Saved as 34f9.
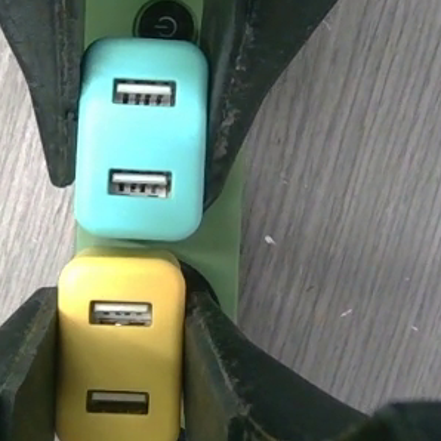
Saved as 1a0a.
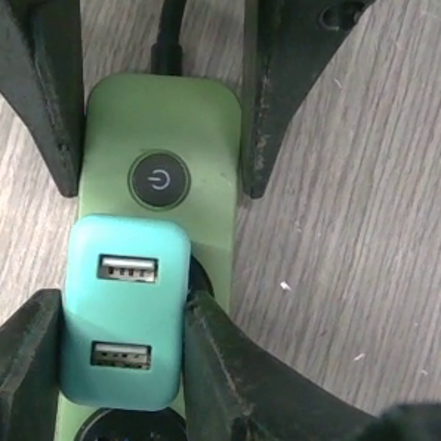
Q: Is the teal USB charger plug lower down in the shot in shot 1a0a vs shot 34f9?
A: Yes.
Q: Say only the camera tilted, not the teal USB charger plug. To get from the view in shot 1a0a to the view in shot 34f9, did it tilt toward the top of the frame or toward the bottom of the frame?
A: Toward the bottom of the frame.
